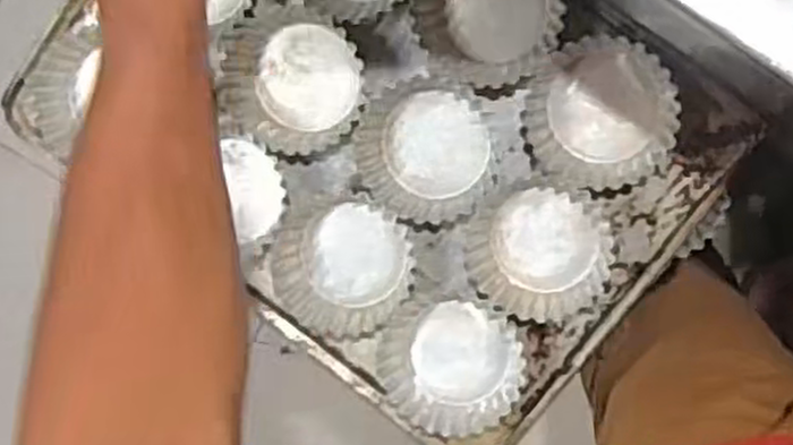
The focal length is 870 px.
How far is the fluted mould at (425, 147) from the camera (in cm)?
59.6
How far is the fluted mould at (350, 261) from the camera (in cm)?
61.5
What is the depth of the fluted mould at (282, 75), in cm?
61.2
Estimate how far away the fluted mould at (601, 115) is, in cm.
57.8
